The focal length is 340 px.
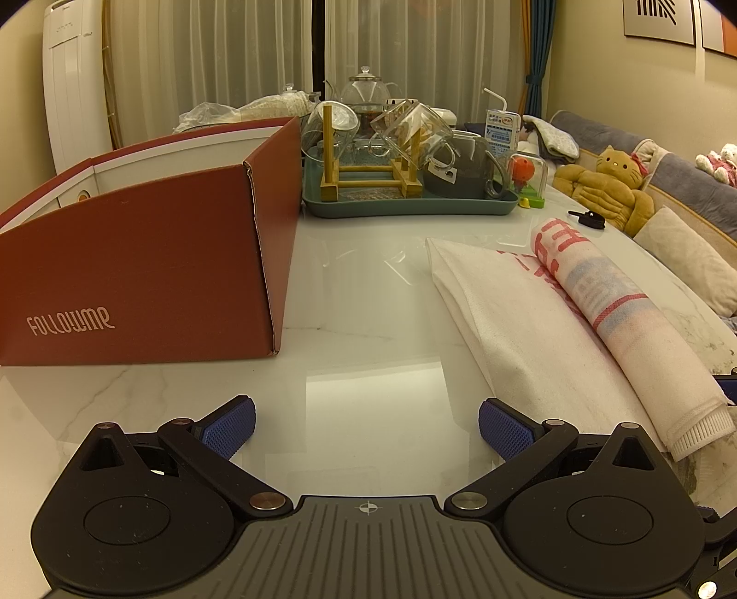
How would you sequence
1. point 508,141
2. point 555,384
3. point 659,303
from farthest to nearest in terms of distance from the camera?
point 508,141 → point 659,303 → point 555,384

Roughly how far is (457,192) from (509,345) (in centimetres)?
25.7

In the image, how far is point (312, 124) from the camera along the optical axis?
372mm

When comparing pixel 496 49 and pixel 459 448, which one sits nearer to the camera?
pixel 459 448

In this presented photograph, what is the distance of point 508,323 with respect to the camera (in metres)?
0.203

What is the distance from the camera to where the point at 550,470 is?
70mm

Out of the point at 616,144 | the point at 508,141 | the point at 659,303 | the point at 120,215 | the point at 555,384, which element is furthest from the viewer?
the point at 616,144

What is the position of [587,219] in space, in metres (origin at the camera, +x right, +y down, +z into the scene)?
(0.280, -0.128, 0.364)

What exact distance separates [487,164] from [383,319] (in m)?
0.274

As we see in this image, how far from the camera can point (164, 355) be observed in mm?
171

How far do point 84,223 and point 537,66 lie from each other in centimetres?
204.9

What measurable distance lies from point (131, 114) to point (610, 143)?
2.354 meters

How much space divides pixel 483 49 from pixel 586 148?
718 millimetres

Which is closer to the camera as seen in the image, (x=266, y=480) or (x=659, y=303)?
(x=266, y=480)

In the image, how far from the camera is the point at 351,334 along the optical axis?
20.1 centimetres

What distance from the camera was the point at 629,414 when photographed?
0.145 meters

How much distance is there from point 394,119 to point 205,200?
30.7cm

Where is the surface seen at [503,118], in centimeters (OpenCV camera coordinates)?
(21.3, -31.6, 44.7)

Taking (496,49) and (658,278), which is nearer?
(658,278)

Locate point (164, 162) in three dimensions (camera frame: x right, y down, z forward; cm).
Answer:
(-22.9, -17.5, 30.8)

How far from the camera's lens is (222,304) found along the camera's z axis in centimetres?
15.7

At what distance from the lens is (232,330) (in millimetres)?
167

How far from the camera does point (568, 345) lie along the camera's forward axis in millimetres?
190
